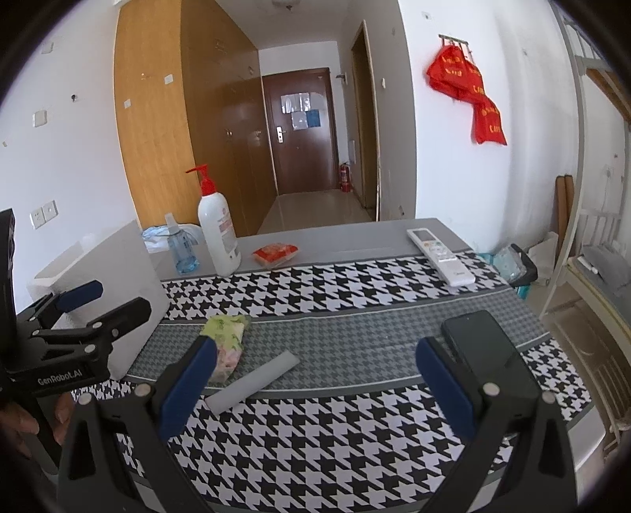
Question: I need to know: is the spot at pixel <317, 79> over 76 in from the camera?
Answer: yes

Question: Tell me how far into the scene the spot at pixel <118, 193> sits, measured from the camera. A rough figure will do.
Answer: Depth: 114 cm.

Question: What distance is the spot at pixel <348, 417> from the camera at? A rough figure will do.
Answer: 19 cm from the camera.

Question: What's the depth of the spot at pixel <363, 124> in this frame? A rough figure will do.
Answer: Around 226 cm.

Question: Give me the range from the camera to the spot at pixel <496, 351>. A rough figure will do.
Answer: Roughly 20 cm from the viewpoint.

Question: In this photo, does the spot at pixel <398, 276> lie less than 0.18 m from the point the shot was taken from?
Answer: no

